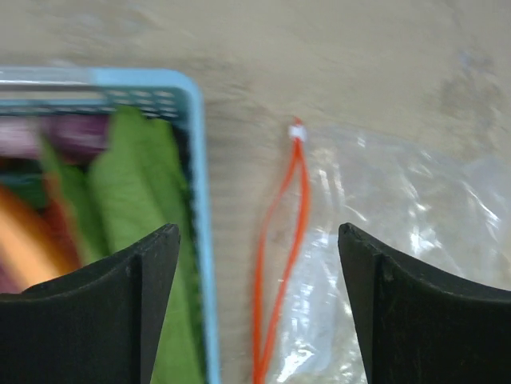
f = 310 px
For the blue basket at [164, 94], what's the left/right correction for the gripper, in cm? Left by 6.3 cm.
What forward distance along the tool axis separates the fingertips from the blue basket at [164, 94], in cm? 10.0 cm.
